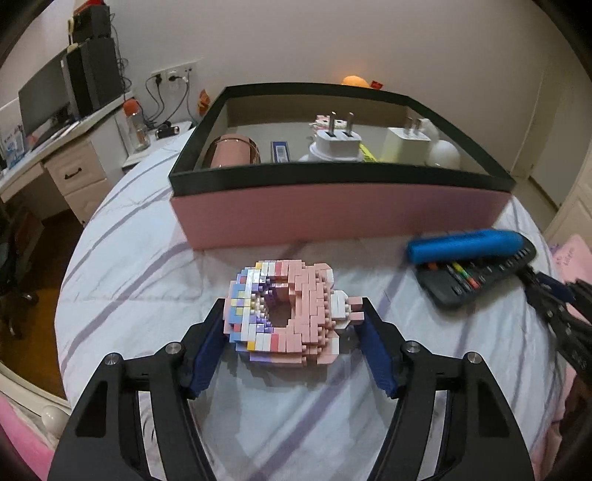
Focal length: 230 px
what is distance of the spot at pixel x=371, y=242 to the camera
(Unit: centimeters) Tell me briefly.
Somewhere near 15.2 cm.
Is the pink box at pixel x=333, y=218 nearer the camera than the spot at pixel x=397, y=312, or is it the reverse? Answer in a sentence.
It's the spot at pixel x=397, y=312.
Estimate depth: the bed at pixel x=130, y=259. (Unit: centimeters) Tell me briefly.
About 13.4 cm from the camera.
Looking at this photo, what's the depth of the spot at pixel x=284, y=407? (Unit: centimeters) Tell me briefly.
About 8.5 cm from the camera.
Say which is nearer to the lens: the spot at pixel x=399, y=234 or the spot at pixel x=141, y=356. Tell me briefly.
Closer: the spot at pixel x=141, y=356
